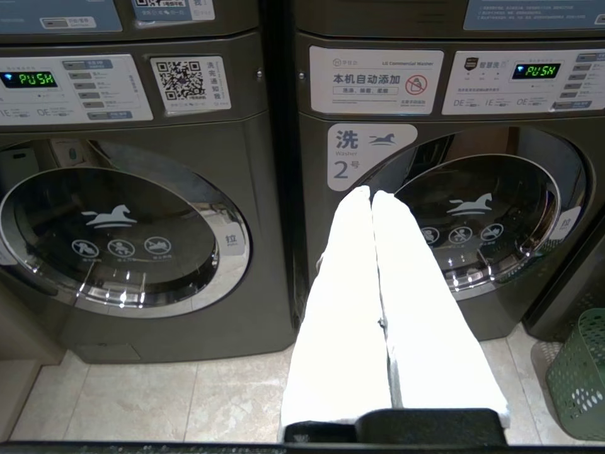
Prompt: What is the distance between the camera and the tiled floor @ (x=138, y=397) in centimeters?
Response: 128.0

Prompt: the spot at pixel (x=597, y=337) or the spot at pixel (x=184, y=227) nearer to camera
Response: spot at pixel (x=184, y=227)

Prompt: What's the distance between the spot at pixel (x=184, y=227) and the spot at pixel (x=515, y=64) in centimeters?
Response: 66.4

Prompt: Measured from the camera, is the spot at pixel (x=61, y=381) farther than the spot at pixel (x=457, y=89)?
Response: Yes

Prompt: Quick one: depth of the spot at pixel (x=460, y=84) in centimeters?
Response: 61.7

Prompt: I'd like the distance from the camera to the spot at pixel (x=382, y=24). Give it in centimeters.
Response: 55.7

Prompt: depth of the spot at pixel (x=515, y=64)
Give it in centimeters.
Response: 59.0

